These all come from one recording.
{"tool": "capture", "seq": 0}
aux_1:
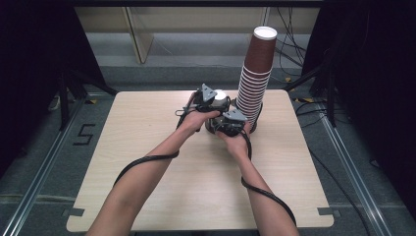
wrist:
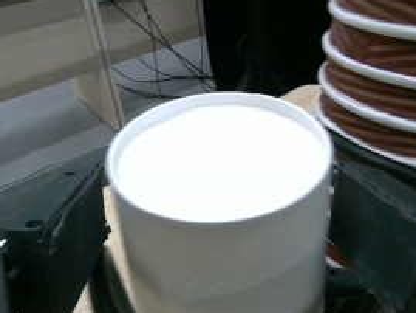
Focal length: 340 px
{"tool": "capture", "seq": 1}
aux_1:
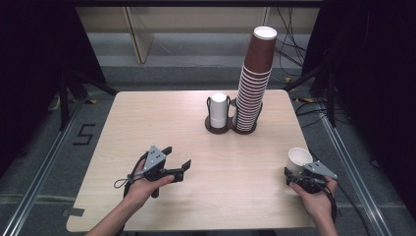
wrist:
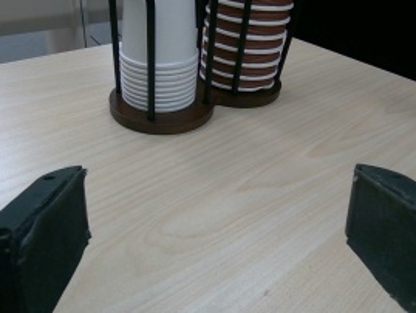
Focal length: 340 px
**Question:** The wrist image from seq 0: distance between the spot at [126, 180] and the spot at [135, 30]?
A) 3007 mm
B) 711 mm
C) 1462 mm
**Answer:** C

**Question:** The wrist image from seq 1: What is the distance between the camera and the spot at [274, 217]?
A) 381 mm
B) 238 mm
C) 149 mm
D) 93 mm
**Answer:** B

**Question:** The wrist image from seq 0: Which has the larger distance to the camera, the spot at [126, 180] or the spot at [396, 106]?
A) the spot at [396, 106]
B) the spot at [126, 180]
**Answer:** A

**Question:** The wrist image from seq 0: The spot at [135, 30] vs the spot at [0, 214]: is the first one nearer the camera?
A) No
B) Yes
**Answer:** A

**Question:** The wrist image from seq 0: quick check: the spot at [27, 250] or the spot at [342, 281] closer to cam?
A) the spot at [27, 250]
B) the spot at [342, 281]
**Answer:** A

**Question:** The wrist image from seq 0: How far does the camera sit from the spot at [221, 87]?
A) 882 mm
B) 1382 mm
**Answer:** B

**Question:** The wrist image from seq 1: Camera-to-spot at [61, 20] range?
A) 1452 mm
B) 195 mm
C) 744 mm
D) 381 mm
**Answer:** A

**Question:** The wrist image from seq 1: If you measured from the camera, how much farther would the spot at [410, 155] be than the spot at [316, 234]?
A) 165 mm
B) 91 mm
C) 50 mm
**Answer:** B

